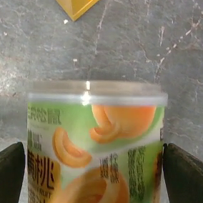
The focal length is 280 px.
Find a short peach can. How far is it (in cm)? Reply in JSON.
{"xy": [93, 178], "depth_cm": 12.0}
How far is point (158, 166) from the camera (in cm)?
13.7
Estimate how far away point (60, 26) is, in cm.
18.5
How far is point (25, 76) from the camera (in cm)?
18.8
